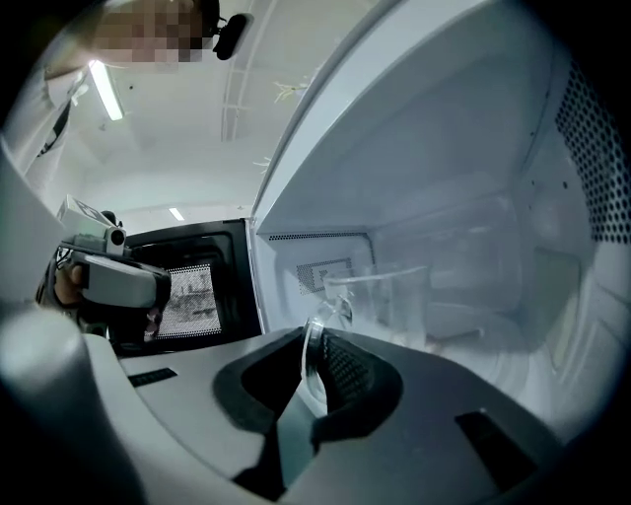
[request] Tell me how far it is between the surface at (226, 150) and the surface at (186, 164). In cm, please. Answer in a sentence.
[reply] The Euclidean distance from the surface at (226, 150) to the surface at (186, 164) measures 73.0 centimetres.
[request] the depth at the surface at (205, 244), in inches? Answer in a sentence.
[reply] Relative to the camera, the surface at (205, 244) sits at a depth of 7.4 inches.
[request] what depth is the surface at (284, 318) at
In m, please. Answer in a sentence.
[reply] The camera sees the surface at (284, 318) at a depth of 0.223 metres.
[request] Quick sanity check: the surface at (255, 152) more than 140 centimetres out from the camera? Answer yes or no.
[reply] Yes
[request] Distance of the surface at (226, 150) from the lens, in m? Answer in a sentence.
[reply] Along the camera's viewing axis, the surface at (226, 150) is 2.115 metres out.
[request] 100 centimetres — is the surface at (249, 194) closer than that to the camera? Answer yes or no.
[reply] No
